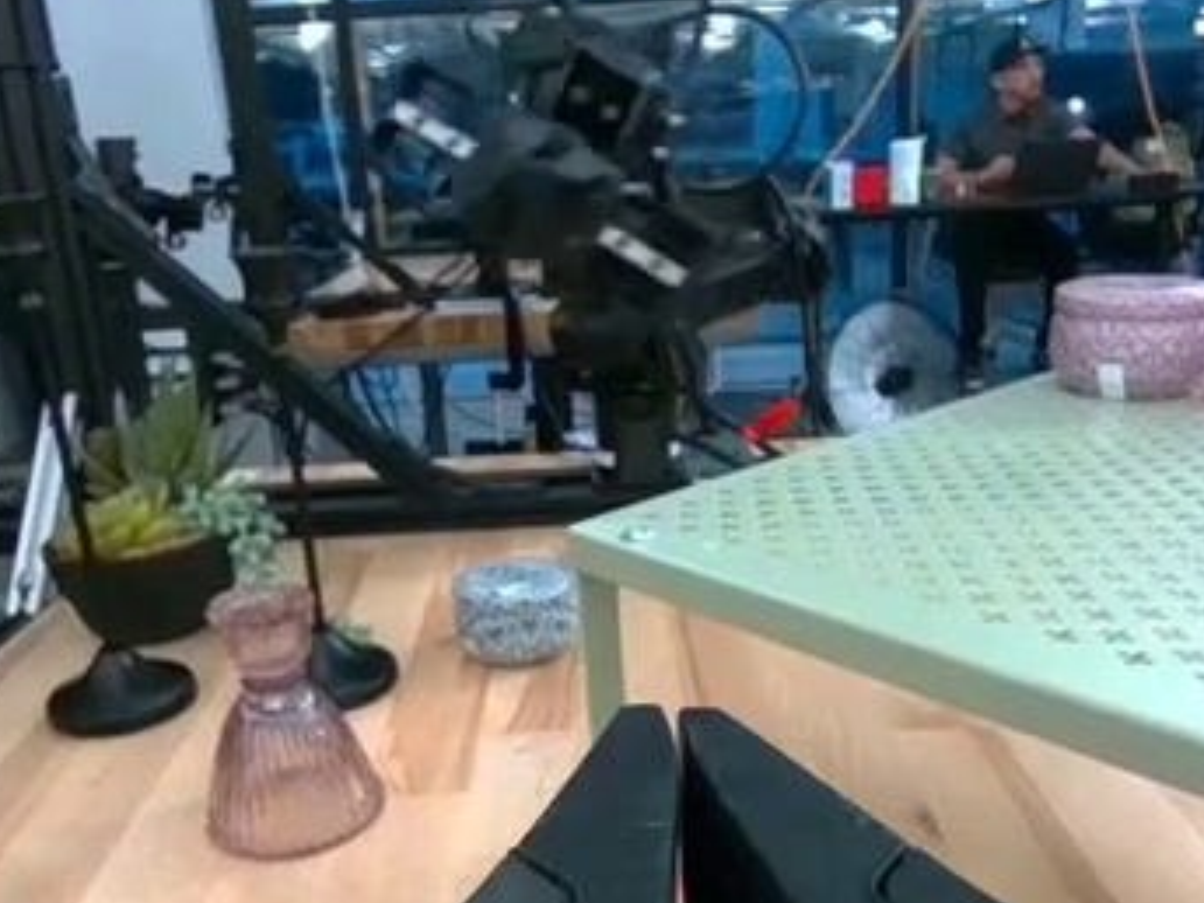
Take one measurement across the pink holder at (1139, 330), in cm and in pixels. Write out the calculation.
Physical span ≈ 4.7 cm
Edges: (1134, 395), (1141, 276)
Span in the image = √((1141 − 1134)² + (395 − 276)²) = 119 px
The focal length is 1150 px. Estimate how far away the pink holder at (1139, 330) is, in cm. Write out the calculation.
Depth = focal length × physical span ÷ span in the image = 1150 × 4.7 ÷ 119 = 45.4 cm
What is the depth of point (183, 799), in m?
0.47
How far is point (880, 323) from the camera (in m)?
3.24
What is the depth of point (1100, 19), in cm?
348.0
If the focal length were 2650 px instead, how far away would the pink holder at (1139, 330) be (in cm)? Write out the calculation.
Depth = focal length × physical span ÷ span in the image = 2650 × 4.7 ÷ 119 = 104.7 cm
